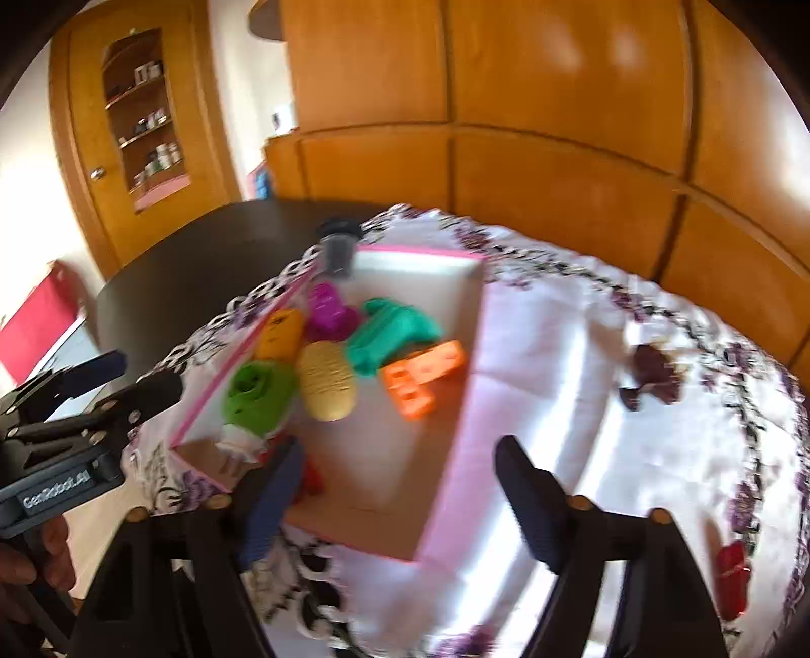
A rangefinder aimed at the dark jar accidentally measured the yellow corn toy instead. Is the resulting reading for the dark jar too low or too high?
Too low
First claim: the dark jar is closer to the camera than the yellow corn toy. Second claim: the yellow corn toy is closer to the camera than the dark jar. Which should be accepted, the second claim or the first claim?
The second claim
